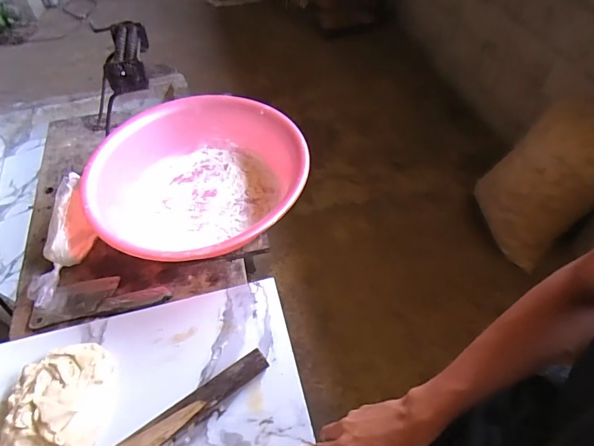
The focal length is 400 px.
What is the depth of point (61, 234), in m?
0.72
